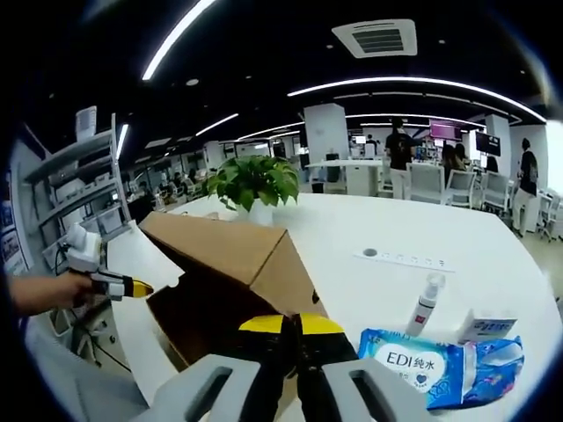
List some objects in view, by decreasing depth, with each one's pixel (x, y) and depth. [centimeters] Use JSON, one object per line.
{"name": "white office chair", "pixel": [369, 150], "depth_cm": 478.7}
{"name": "white office chair", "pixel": [386, 185], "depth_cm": 272.0}
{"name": "white office chair", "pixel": [427, 182], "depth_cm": 158.7}
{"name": "green potted plant", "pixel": [256, 185], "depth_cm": 63.5}
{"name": "white power strip", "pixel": [372, 254], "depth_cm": 46.8}
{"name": "white spray bottle", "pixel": [427, 301], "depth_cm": 18.7}

